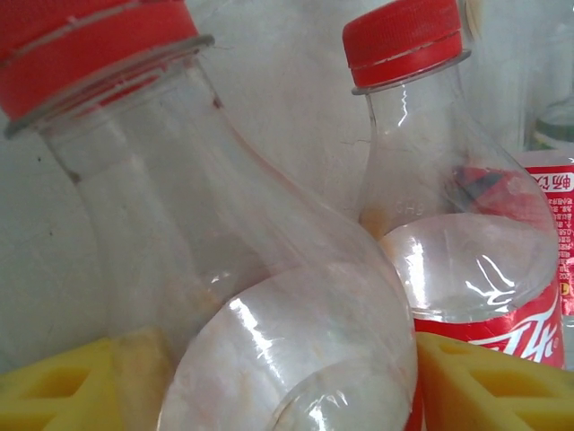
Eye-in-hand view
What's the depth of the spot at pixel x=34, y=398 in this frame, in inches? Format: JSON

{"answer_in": 2.4}

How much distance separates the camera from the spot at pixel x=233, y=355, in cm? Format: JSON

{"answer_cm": 6.7}

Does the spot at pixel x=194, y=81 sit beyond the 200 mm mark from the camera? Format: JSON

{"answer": false}

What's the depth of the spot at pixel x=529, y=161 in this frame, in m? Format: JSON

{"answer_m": 0.144}

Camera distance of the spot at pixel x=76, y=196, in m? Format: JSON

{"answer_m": 0.080}

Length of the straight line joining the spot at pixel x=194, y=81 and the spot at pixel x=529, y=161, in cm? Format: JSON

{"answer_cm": 13.6}

